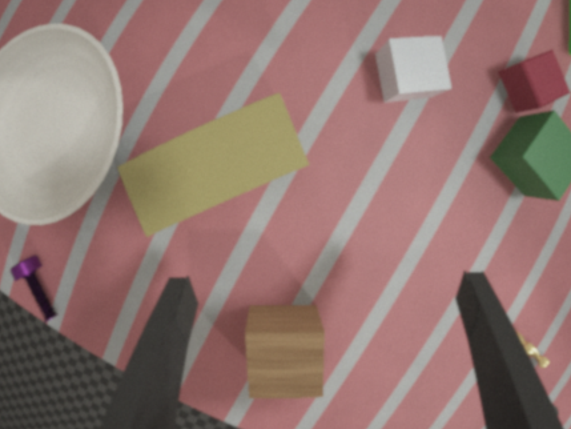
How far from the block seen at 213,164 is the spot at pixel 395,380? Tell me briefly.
My estimate is 7.3 inches.
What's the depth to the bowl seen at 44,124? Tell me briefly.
8.7 inches, roughly.
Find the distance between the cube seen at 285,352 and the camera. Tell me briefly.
Maybe 7.9 inches.
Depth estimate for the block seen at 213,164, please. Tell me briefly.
The depth is 8.2 inches.
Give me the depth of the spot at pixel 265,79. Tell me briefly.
Maybe 8.9 inches.
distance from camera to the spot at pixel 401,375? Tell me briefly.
The depth is 9.8 inches.
